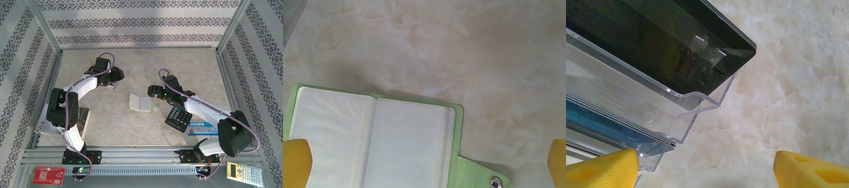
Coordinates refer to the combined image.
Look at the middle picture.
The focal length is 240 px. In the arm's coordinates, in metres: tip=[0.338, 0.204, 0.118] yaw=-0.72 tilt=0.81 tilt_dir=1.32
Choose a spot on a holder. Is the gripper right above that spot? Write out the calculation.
Holder: pixel (373, 150)
Going straight down, the gripper lands at: (489, 137)
Gap right in the picture ≈ -0.101 m
Gap up in the picture ≈ -0.013 m
Picture right, in the arm's axes = (cos(yaw), sin(yaw)) = (cos(-0.72), sin(-0.72)) = (0.752, -0.659)
Picture up, in the arm's axes = (-sin(yaw), cos(yaw)) = (0.659, 0.752)
Move = gap right × picture right + gap up × picture up = -0.101 × (0.752, -0.659) + (-0.013) × (0.659, 0.752) = (-0.085, 0.057) m
Goal = tip + move = (0.338, 0.204) + (-0.085, 0.057) = (0.253, 0.261) m
Distance to move = √((-0.085)² + 0.057²) = 0.102 m
Lined up (within 0.02 m)? 0.102 ≥ 0.02, so no
